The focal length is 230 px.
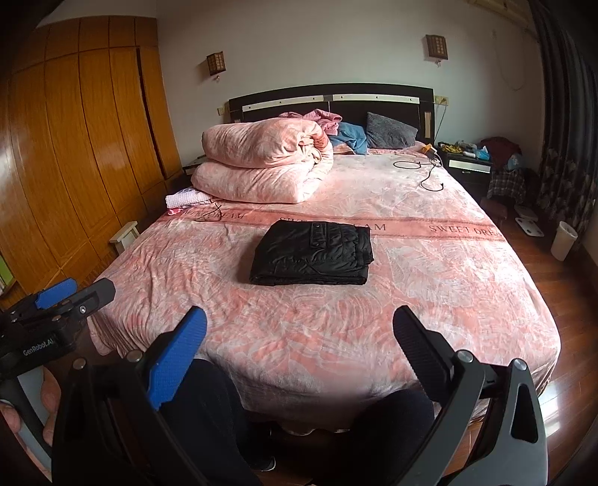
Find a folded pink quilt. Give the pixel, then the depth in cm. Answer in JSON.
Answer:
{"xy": [265, 161], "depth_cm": 96.4}

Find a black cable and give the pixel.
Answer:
[420,166]

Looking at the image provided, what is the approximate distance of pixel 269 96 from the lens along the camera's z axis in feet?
6.00

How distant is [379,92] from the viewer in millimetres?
1610

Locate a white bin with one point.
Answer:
(563, 240)

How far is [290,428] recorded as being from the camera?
1.869ft

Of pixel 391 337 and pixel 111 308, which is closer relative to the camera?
pixel 391 337

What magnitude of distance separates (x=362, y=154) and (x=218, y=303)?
1.47 meters

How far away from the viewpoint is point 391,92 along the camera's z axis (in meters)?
1.58

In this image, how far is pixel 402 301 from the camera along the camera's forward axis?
1.723 feet

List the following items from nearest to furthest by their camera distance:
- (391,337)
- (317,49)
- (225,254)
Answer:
(391,337)
(225,254)
(317,49)

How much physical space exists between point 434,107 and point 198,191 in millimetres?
2077

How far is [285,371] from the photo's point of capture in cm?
42.1

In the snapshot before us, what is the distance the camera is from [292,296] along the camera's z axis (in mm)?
589

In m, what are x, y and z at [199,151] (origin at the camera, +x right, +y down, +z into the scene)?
(-1.197, -1.109, 2.363)

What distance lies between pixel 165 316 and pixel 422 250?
2.655 ft

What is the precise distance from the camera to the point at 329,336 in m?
0.48

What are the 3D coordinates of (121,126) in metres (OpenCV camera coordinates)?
(-1.727, -1.144, 1.476)

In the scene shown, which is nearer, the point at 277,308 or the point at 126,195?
the point at 277,308

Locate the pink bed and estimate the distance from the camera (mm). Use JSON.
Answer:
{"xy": [430, 299], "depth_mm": 510}

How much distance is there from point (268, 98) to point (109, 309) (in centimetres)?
208.3
